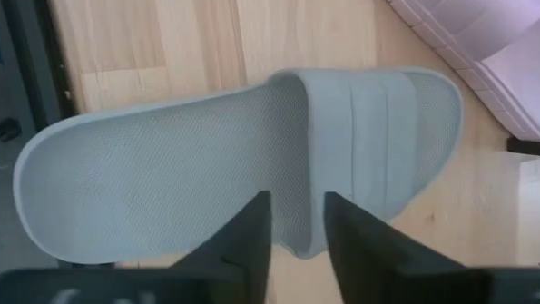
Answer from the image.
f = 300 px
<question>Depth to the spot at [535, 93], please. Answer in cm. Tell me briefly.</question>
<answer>Estimated at 20.5 cm.</answer>
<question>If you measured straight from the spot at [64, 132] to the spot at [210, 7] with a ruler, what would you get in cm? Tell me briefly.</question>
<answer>approx 10.3 cm</answer>
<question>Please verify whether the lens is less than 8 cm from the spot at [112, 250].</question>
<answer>no</answer>
